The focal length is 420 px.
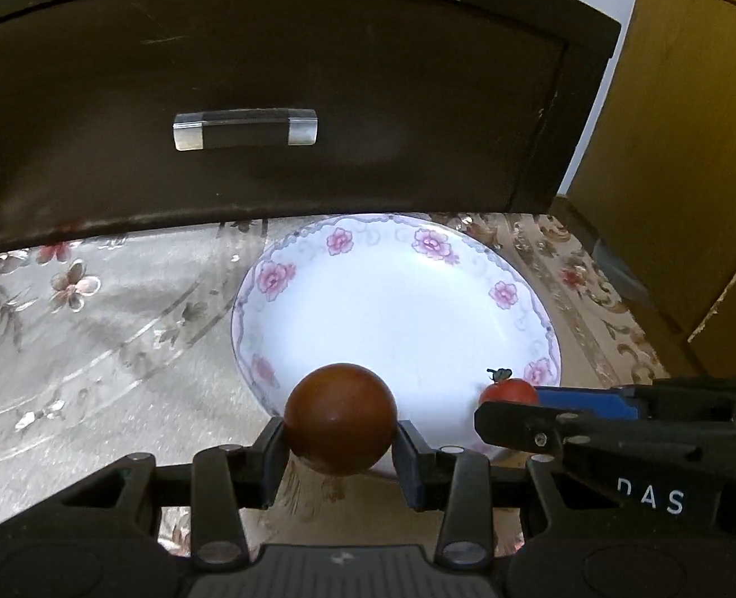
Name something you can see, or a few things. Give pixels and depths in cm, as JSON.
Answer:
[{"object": "round brown fruit", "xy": [340, 418], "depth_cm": 12.6}]

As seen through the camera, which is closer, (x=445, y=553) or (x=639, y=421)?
(x=445, y=553)

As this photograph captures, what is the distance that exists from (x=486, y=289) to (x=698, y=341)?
23.06 inches

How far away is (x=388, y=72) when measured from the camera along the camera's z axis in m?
0.24

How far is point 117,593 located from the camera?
0.134 ft

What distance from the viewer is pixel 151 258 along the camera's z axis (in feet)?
0.85

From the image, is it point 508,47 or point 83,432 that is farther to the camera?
point 508,47

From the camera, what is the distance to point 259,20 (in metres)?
0.20

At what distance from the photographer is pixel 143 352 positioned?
8.43 inches

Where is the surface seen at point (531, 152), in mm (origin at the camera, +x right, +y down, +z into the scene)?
(137, -123, 315)

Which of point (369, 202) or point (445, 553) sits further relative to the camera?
point (369, 202)

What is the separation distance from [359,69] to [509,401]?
0.21 m

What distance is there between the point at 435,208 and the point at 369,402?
23.7 centimetres

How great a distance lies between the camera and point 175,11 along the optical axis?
0.18 metres

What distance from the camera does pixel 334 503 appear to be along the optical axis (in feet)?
0.59

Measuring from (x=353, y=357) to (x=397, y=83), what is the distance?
0.592 ft

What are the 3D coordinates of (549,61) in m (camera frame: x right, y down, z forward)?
(0.138, -0.181, 0.256)

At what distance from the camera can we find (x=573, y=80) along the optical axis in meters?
0.27
